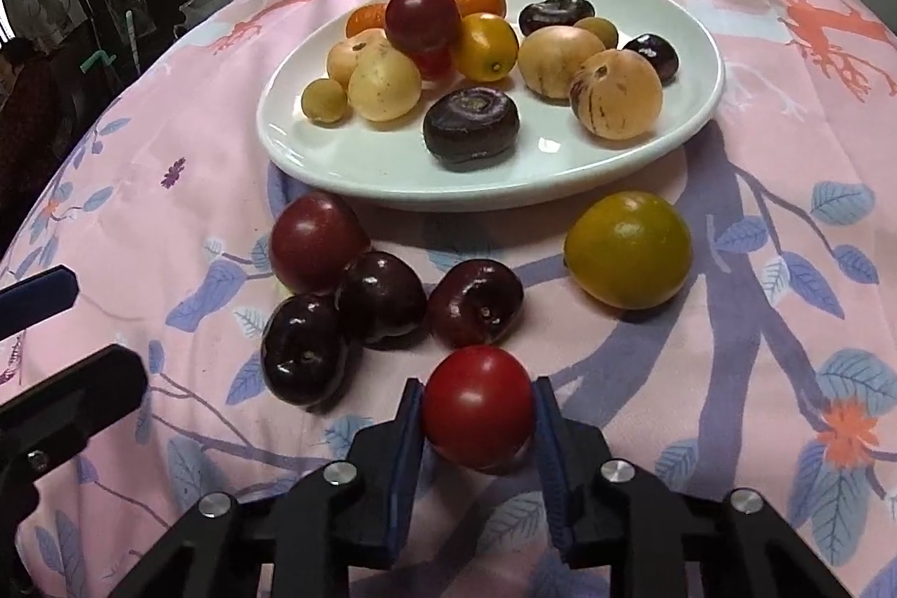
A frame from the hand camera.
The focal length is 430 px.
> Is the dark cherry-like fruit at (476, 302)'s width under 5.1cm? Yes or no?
yes
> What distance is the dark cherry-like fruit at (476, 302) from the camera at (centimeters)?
approximately 13.2cm
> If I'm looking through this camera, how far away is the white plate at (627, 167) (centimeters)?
approximately 14.1cm
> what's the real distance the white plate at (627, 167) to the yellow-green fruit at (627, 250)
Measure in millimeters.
approximately 34mm
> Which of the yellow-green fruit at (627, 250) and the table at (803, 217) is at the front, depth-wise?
the yellow-green fruit
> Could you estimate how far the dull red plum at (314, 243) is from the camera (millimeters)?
approximately 145mm
